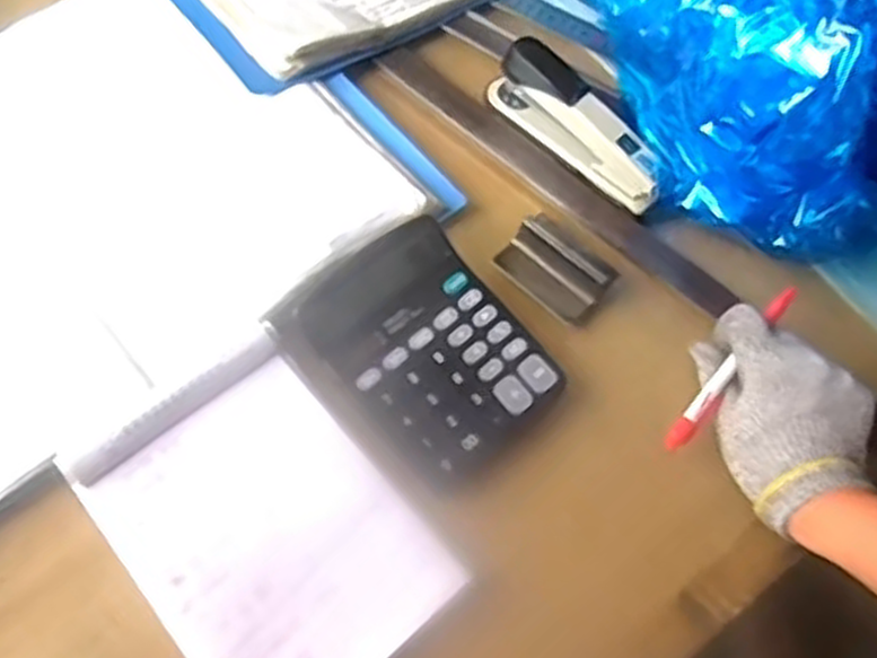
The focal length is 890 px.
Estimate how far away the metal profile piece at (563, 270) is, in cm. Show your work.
Edge pixels: (514, 237), (600, 305)
Actual size across the line of sight ~ 7.3 cm
Size in pixels = sqrt((600 - 514)**2 + (305 - 237)**2) = 110 px
Depth = focal length * actual size / size in pixels = 890 * 7.3 / 110 = 59.1 cm
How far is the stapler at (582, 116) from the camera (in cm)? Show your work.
Edge pixels: (502, 62), (657, 186)
Actual size across the line of sight ~ 14.1 cm
Size in pixels = sqrt((657 - 502)**2 + (186 - 62)**2) = 198 px
Depth = focal length * actual size / size in pixels = 890 * 14.1 / 198 = 63.4 cm
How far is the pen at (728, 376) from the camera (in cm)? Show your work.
Edge pixels: (793, 289), (669, 451)
Actual size across the line of sight ~ 12.8 cm
Size in pixels = sqrt((793 - 669)**2 + (451 - 289)**2) = 204 px
Depth = focal length * actual size / size in pixels = 890 * 12.8 / 204 = 55.8 cm
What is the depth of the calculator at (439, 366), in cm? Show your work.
Edge pixels: (343, 262), (508, 449)
Actual size across the line of sight ~ 15.1 cm
Size in pixels = sqrt((508 - 343)**2 + (449 - 262)**2) = 249 px
Depth = focal length * actual size / size in pixels = 890 * 15.1 / 249 = 54.0 cm
